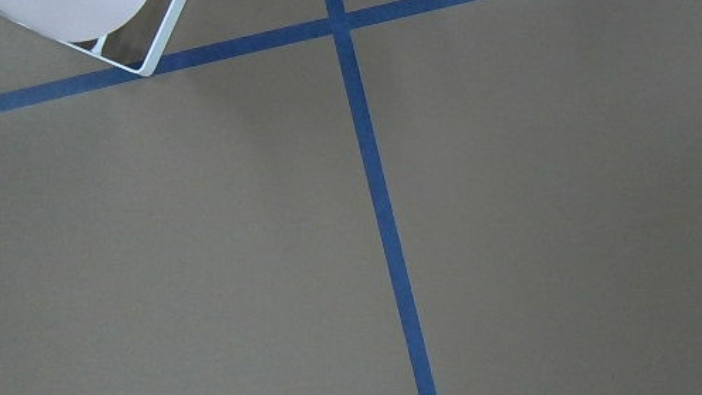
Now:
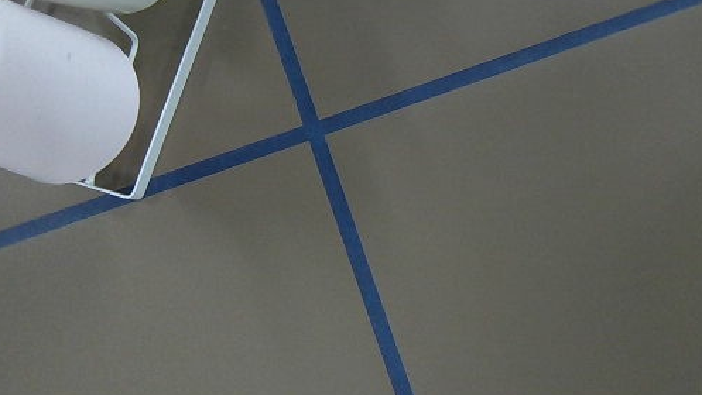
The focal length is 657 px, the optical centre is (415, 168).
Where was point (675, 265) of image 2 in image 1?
[700, 206]
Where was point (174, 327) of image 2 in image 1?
[175, 213]
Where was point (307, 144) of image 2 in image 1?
[330, 37]
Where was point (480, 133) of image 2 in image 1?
[515, 46]
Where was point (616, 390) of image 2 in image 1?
[622, 324]
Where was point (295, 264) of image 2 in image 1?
[307, 162]
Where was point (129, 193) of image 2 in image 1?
[138, 69]
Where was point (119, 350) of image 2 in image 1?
[116, 230]
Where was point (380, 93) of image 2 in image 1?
out of view
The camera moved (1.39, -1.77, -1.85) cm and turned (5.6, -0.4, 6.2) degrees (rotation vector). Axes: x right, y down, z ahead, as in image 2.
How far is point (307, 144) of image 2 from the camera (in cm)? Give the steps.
In image 1: (330, 37)
Lens distortion: small
Without the rotation = (330, 37) rotated by (-5.6, 0.4, -6.2) degrees = (326, 112)
Parallax in y = 112 − 144 = -32 px
Pixels from centre = 112 − 168 = -56 px
Depth = (focal length × move down − pixels from centre × move ahead) / parallax = (657 × (-1.77) − (-56) × (-1.85)) / (-32) = (-1162.89 − 103.6) / (-32) = -1266.49 / (-32) = 39.6 cm
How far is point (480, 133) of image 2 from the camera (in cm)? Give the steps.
In image 1: (515, 46)
Lens distortion: small
Without the rotation = (515, 46) rotated by (-5.6, 0.4, -6.2) degrees = (508, 101)
Parallax in y = 101 − 133 = -32 px
Pixels from centre = 101 − 168 = -67 px
Depth = (focal length × move down − pixels from centre × move ahead) / parallax = (657 × (-1.77) − (-67) × (-1.85)) / (-32) = (-1162.89 − 123.95) / (-32) = -1286.84 / (-32) = 40.2 cm
